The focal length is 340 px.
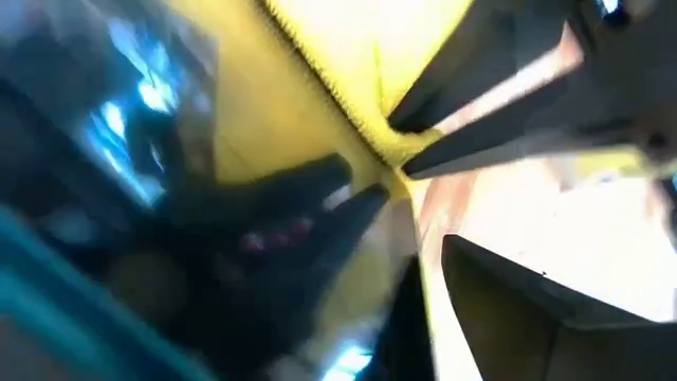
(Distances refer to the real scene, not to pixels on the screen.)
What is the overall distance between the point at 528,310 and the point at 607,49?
0.227 ft

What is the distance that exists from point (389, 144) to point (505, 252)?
0.071 m

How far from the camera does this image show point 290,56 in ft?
0.364

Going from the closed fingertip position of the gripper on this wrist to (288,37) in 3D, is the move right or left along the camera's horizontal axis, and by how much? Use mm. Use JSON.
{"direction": "left", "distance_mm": 28}

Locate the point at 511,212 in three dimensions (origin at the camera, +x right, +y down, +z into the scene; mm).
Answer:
(77, 8, 154)

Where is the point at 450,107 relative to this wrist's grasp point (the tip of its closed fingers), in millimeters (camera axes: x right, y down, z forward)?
(30, -51, 15)

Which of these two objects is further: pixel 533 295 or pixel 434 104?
pixel 434 104

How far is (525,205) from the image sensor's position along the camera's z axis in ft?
0.531

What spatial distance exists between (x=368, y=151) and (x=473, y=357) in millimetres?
71

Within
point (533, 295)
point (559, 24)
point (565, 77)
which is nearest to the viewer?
point (533, 295)

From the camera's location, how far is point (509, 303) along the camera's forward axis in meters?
0.071

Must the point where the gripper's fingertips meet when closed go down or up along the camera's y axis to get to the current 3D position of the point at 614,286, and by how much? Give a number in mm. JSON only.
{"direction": "down", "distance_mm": 34}

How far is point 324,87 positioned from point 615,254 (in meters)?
0.207

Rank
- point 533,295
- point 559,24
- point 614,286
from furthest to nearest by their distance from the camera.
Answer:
point 614,286, point 559,24, point 533,295

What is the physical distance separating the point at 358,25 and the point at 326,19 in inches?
0.54

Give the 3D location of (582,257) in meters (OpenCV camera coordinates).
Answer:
(0.129, 0.034, 0.182)

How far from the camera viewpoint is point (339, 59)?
0.120 meters

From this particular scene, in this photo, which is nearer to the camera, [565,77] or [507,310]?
[507,310]

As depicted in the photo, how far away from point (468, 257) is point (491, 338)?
0.76 inches

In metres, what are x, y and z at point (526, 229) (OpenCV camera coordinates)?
(0.086, 0.016, 0.158)

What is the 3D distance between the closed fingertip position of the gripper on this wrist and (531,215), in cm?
9.7

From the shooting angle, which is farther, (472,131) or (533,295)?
(472,131)

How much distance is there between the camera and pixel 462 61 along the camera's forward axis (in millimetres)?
111

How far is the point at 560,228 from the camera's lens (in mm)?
175

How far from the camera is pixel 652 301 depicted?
22.2 cm

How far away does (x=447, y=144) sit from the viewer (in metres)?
0.113

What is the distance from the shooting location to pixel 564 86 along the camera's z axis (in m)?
0.094
